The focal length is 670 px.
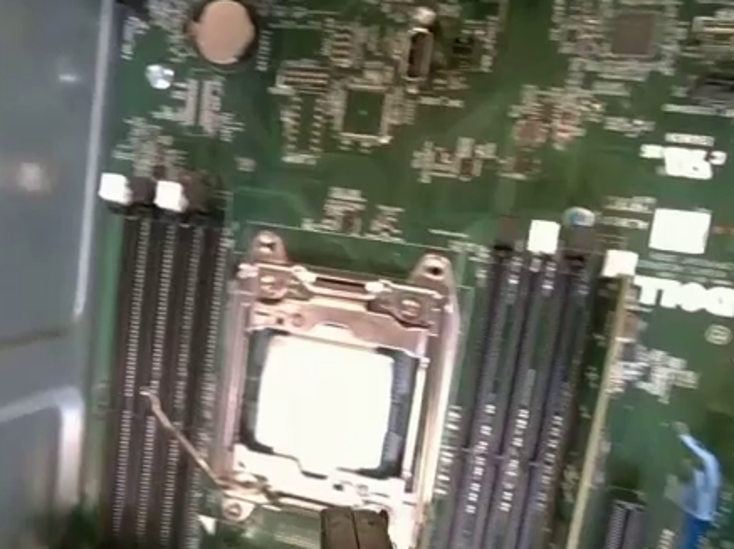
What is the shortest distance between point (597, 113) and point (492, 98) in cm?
3.0

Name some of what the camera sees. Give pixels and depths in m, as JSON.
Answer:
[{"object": "motherboard", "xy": [519, 135], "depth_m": 0.206}, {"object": "cpu", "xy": [328, 405], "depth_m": 0.211}]

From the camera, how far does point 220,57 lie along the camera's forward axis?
0.710 ft

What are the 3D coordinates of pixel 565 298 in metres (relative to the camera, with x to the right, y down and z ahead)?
(0.058, 0.007, 0.201)

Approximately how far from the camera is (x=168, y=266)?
0.225 metres

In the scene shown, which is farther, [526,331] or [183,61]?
[183,61]

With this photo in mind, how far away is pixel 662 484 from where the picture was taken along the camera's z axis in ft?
0.662

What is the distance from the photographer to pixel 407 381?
208mm

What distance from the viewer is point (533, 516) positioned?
0.677 feet

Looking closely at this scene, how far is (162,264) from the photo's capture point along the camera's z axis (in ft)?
0.737

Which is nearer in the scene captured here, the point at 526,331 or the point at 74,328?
the point at 526,331

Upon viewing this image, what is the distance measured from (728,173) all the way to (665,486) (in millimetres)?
92

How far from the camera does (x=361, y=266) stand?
215 mm

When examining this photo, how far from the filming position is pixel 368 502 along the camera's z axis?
0.696 feet

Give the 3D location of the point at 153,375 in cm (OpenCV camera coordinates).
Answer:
(-7.6, 3.6, 22.9)

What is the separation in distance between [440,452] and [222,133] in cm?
12.7

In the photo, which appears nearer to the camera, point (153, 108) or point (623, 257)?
point (623, 257)

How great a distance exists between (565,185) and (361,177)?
0.061 metres
